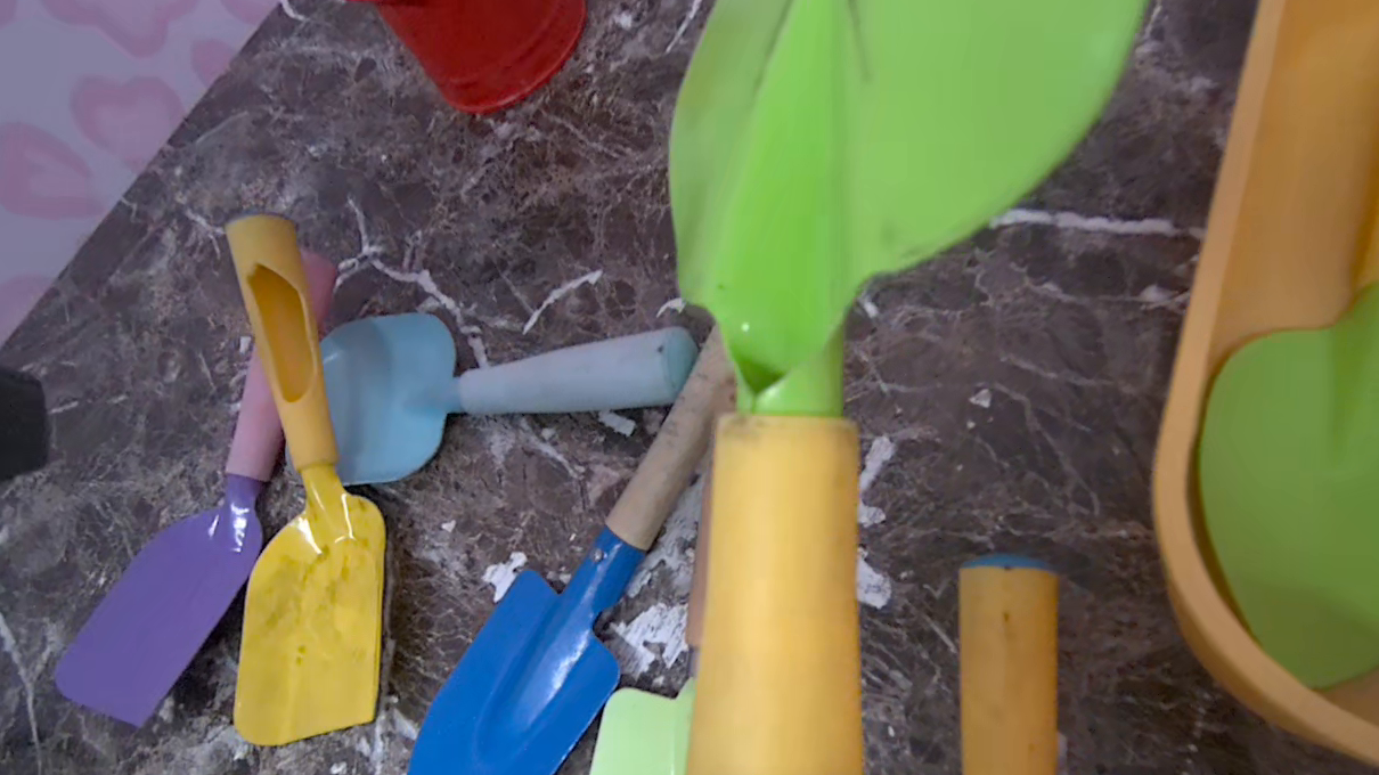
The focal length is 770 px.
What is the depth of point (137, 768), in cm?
31.7
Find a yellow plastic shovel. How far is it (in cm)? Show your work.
Location: (308, 672)
Edges: (305, 277), (311, 736)
Span in the image = √((311 - 305)² + (736 - 277)²) = 459 px
Real span ≈ 17.4 cm
Depth = focal length × real span / span in the image = 770 × 17.4 / 459 = 29.2 cm
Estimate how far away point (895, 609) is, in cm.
24.2
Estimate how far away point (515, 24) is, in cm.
37.0
